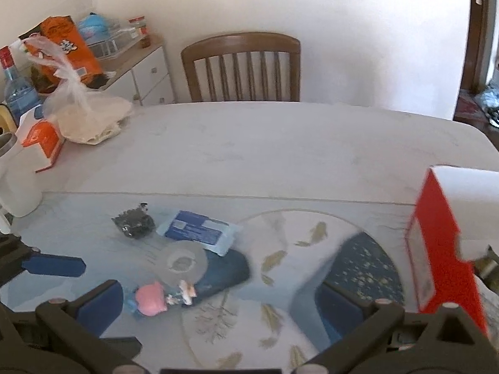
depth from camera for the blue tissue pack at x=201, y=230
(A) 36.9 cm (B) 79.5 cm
A
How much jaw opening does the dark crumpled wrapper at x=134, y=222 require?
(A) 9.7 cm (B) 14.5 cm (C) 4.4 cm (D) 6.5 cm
C
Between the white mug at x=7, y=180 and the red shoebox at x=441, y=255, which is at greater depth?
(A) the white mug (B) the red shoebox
A
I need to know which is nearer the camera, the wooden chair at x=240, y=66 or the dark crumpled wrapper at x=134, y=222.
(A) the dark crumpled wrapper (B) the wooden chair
A
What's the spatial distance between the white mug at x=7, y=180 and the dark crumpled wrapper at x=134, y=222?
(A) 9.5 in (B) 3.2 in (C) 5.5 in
A
